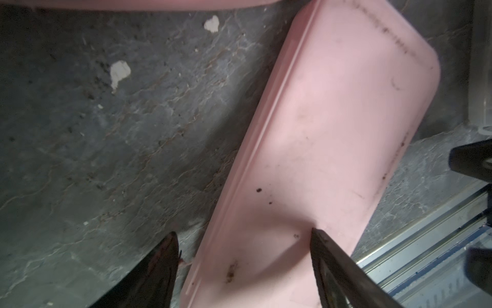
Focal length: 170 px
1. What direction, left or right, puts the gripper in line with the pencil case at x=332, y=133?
With respect to the fingers, the pencil case at x=332, y=133 is located on the right.
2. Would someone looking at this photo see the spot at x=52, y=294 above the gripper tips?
No.
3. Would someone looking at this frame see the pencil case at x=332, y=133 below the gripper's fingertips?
No.
